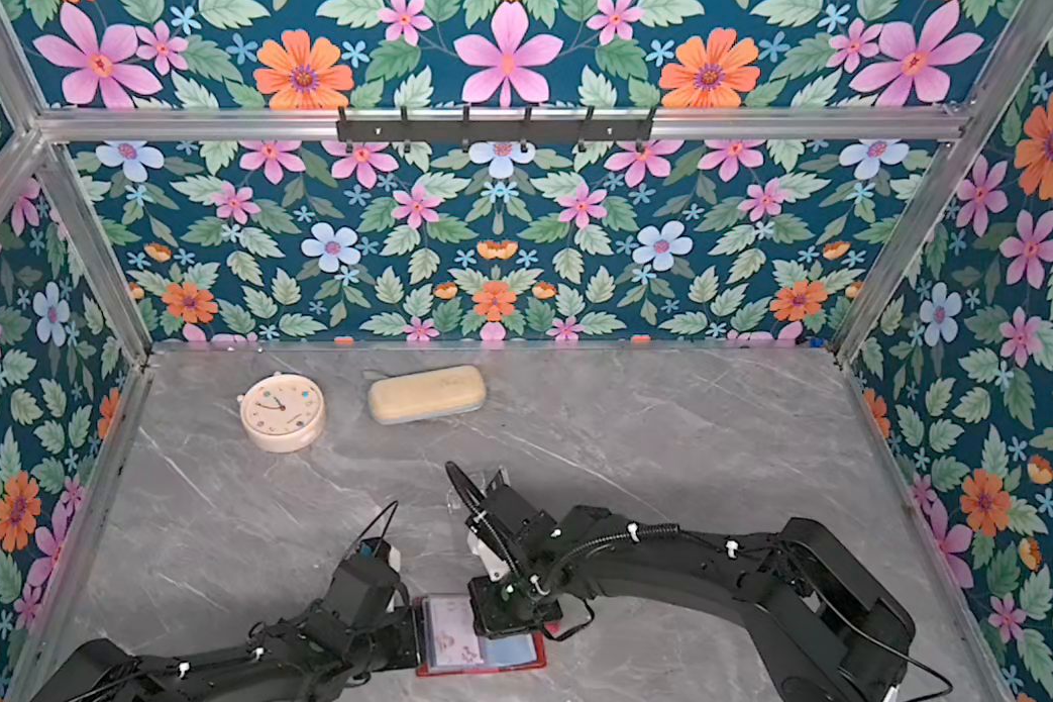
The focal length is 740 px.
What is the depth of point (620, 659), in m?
0.904
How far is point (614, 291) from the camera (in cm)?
118.9
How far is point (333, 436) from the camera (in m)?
1.121
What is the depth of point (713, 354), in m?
1.230
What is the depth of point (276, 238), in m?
1.109
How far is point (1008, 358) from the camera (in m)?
0.915
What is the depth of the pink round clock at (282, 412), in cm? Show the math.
Edge pixels: (240, 412), (324, 412)
Physical span: about 12.8 cm
Span in pixels = 324 - 240 = 84 px
Depth = focal length * physical span / span in pixels = 740 * 12.8 / 84 = 112.8 cm
